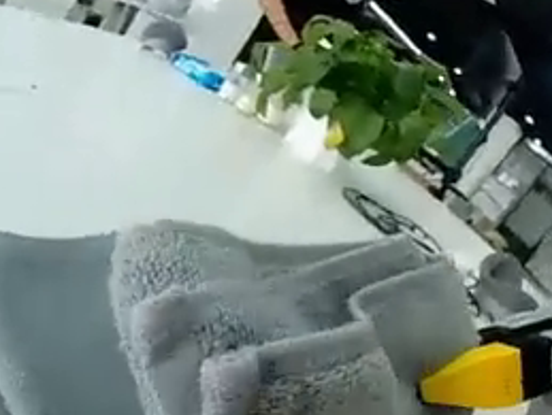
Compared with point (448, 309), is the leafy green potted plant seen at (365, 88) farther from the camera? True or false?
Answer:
True
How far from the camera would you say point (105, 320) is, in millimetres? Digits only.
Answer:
195
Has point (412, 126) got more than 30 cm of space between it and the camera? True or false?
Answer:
True
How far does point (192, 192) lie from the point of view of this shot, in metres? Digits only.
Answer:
0.430
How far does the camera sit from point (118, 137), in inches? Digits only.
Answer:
17.9
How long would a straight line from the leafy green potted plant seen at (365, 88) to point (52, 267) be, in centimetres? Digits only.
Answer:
65.6
